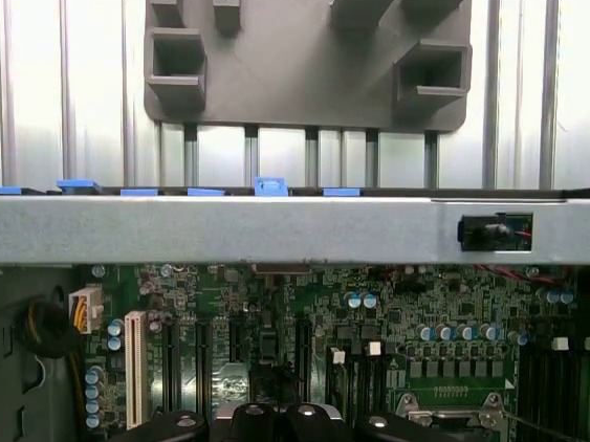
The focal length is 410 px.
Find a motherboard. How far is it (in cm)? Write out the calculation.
Location: (420, 343)
Edge pixels: (85, 351), (518, 362)
Apparent size = √((518 - 85)² + (362 - 351)²) = 433 px
Physical size ≈ 27.3 cm
Distance from the camera = focal length × physical size / apparent size = 410 × 27.3 / 433 = 25.8 cm
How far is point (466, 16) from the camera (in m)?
0.265
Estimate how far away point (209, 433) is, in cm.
10.2
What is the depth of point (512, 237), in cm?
10.6
